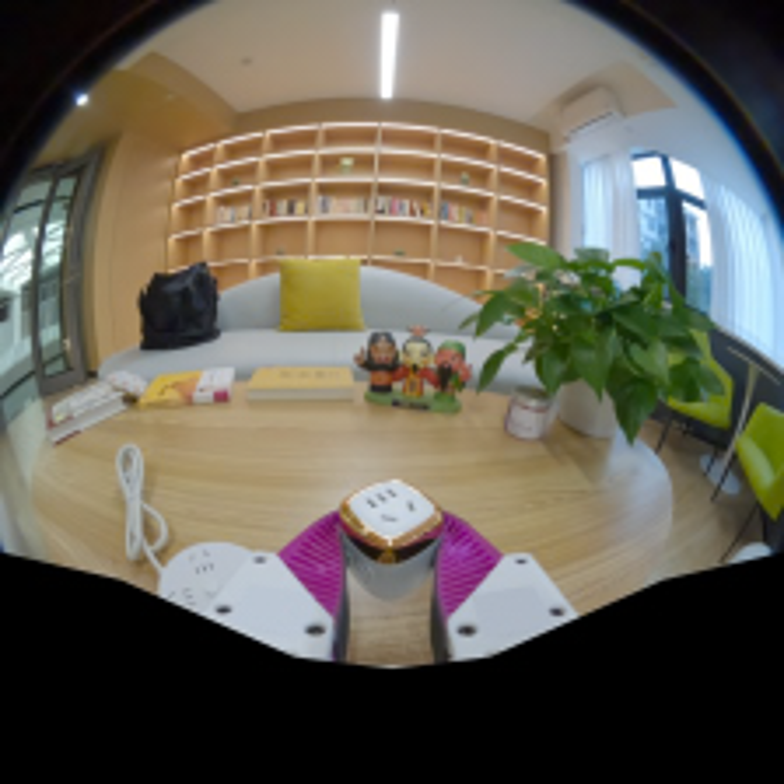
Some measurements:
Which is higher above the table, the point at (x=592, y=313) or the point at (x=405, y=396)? The point at (x=592, y=313)
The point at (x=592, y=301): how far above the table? About 9.2 inches
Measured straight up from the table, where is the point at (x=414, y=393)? About 0.9 inches
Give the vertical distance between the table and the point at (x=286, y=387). About 1.0 inches
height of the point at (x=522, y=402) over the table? About 2.4 inches
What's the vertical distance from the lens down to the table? About 9.0 inches
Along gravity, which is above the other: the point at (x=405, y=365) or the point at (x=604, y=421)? The point at (x=405, y=365)
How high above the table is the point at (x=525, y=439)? About 0.0 inches
